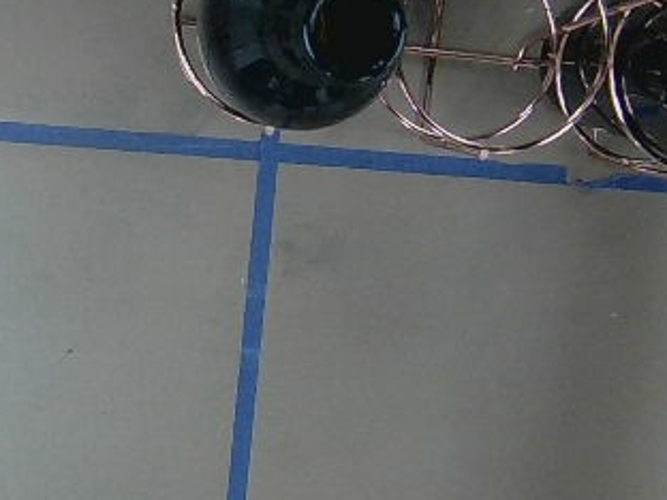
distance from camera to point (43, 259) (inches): 19.3
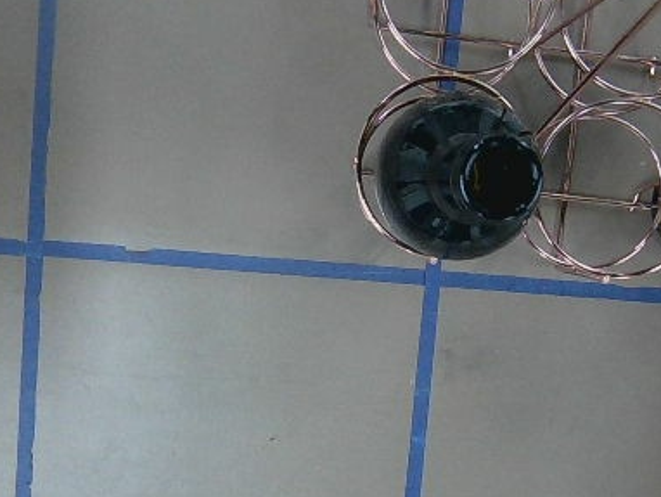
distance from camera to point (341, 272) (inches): 19.7
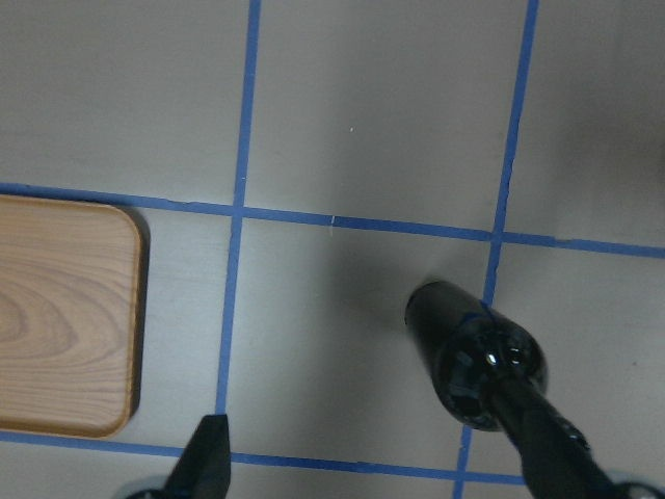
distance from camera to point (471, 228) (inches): 17.6
